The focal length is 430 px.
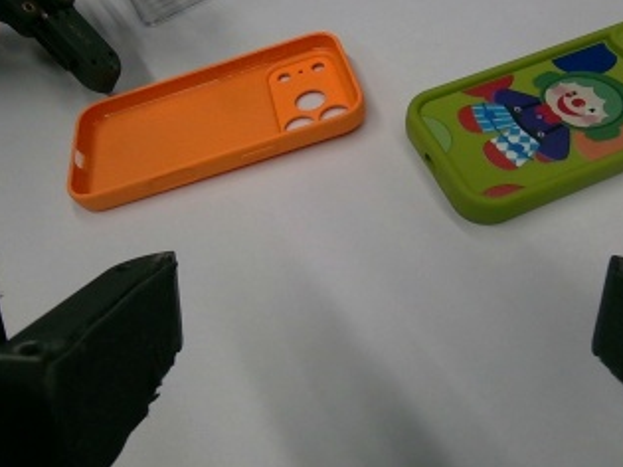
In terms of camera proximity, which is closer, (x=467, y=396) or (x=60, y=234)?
(x=467, y=396)

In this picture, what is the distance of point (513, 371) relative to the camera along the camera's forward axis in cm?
14.2

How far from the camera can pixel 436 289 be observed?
16.3cm

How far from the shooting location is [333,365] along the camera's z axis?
0.516ft

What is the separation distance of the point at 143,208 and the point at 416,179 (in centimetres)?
13.4

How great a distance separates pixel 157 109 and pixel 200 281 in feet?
0.40

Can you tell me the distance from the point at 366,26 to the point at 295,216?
142 millimetres

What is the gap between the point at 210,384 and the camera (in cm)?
16.4

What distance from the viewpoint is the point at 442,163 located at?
0.594 feet

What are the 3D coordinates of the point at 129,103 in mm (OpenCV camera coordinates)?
(-105, -76, 258)

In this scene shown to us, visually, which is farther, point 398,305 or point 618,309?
point 398,305

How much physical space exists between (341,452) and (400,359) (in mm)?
37

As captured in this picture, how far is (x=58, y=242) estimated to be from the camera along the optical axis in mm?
219

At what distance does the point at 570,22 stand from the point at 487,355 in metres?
0.20

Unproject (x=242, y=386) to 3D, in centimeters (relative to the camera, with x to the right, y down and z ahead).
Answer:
(-2.5, 5.7, 16.1)

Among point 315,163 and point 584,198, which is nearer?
point 584,198

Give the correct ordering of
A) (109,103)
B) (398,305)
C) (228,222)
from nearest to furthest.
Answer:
(398,305)
(228,222)
(109,103)

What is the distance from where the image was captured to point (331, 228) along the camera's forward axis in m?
0.19

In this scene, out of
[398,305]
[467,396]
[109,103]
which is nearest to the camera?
[467,396]

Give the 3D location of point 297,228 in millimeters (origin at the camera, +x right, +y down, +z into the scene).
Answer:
(-6, -2, 193)

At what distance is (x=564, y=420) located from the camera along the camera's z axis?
0.13 m

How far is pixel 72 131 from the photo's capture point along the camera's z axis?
265 millimetres

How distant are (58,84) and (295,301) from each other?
0.24 m
